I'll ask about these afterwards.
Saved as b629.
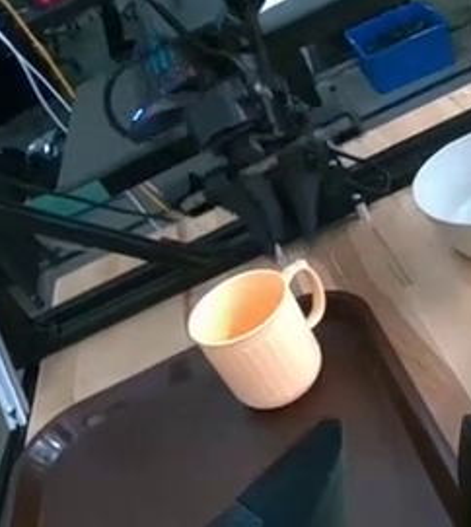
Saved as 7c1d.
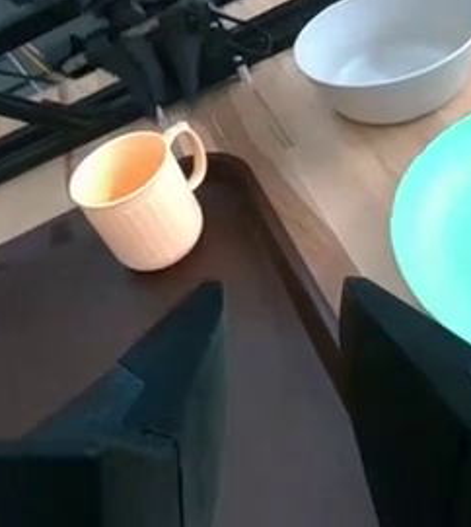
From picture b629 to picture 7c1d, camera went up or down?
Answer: down
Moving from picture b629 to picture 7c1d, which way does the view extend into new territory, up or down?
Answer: down
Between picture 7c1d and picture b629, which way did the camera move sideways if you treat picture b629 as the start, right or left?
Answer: right
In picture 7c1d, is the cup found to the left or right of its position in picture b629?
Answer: left
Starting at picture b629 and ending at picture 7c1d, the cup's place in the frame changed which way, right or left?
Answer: left
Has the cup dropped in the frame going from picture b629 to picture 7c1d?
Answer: no
